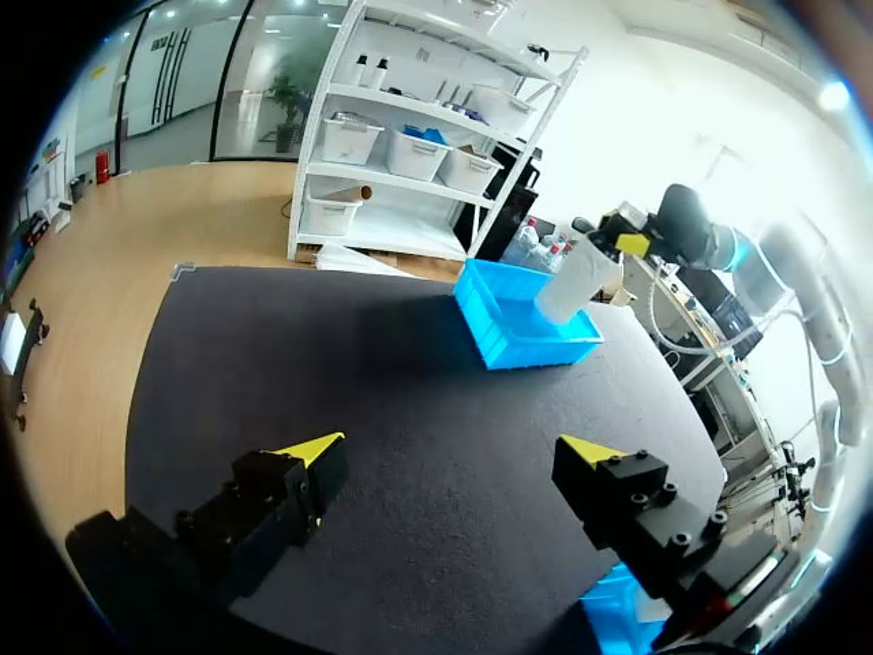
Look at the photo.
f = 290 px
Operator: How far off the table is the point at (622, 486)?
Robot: about 23.0 cm
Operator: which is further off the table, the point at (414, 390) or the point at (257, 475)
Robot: the point at (257, 475)
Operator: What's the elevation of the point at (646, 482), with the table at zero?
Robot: about 23.4 cm
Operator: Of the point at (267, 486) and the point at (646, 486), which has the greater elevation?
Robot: the point at (646, 486)
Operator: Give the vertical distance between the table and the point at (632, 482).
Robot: about 23.2 cm
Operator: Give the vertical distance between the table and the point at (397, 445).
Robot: about 0.0 cm
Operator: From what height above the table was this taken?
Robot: about 27.8 cm
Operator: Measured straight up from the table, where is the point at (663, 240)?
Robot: about 27.7 cm
